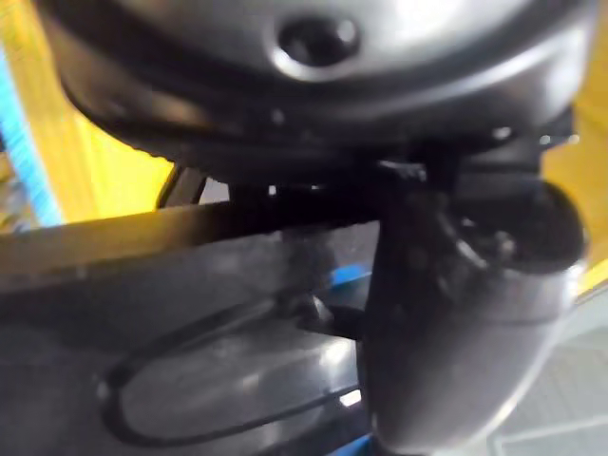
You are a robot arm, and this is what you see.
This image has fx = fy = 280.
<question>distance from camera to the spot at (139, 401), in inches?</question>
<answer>Around 3.3 inches</answer>
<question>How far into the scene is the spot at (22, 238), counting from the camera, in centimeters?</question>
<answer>Around 6.7 centimeters</answer>
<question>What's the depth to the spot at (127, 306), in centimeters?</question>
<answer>Around 6.8 centimeters</answer>
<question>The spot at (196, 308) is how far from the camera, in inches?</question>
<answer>Around 3.0 inches</answer>
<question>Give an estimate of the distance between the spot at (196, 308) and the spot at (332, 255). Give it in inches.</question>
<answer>Around 1.6 inches</answer>
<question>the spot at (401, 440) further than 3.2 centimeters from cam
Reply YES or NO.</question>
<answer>YES</answer>
